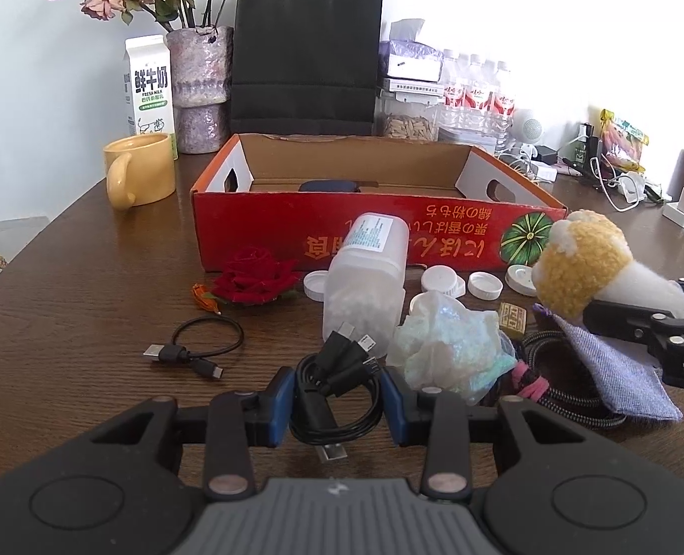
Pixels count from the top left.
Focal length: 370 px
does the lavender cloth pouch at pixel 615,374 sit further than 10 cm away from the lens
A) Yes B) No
A
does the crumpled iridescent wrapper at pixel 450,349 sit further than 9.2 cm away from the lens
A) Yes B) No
A
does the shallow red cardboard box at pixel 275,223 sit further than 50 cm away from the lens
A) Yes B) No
B
